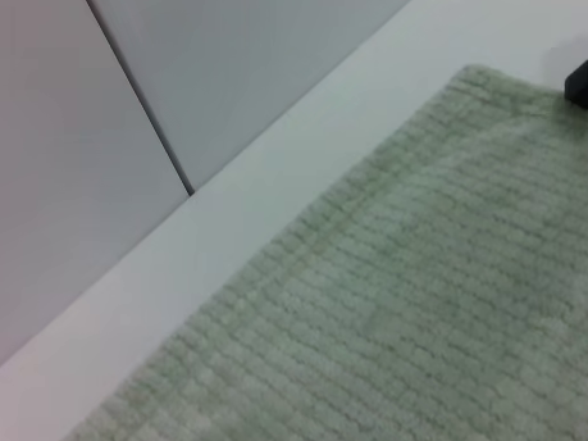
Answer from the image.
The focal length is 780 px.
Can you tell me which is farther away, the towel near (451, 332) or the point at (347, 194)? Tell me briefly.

The point at (347, 194), by depth.

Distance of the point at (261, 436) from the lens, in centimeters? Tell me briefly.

Estimated at 33.8 centimeters.

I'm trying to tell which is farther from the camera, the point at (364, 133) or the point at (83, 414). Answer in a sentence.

The point at (364, 133) is farther.

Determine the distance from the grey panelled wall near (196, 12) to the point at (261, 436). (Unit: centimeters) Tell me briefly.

Just about 23.2 centimeters.

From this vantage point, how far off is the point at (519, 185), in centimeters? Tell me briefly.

Roughly 39.4 centimeters.

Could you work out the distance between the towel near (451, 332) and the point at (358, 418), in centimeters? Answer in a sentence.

I'd say 5.6 centimeters.

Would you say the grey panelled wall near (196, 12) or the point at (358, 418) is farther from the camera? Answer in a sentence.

The grey panelled wall near (196, 12) lies farther out.

